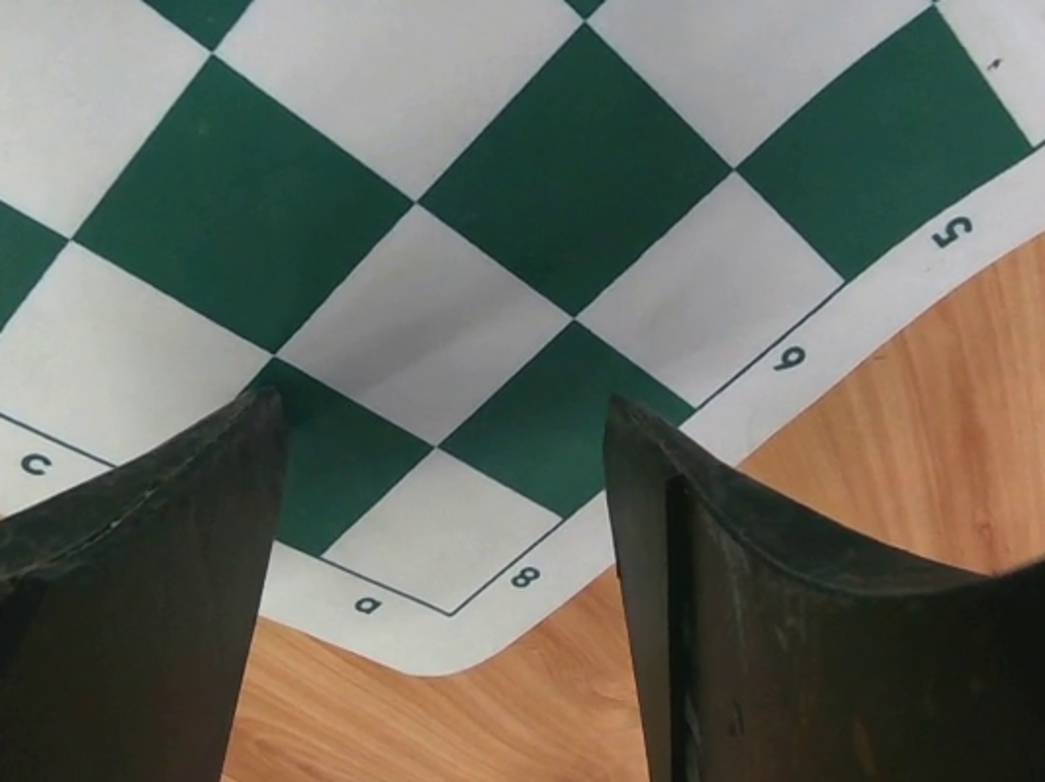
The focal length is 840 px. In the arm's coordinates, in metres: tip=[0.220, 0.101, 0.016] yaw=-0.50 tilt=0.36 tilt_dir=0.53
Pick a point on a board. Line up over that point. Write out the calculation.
Board: at (454, 137)
Where the gripper would land: (435, 390)
Offset right in the image ~ 0.005 m
Offset up in the image ~ 0.049 m
Image right, in the arm's axes = (cos(yaw), sin(yaw)) = (cos(-0.50), sin(-0.50)) = (0.878, -0.479)
Image up, in the arm's axes = (-sin(yaw), cos(yaw)) = (0.479, 0.878)
Move = offset right * image right + offset up * image up = 0.005 * (0.878, -0.479) + 0.049 * (0.479, 0.878) = (0.028, 0.041) m
Goal = tip + move = (0.220, 0.101) + (0.028, 0.041) = (0.248, 0.142) m
Length of the move = sqrt(0.028**2 + 0.041**2) = 0.050 m
Lined up before the move (within 0.02 m)? 0.050 >= 0.02, so no
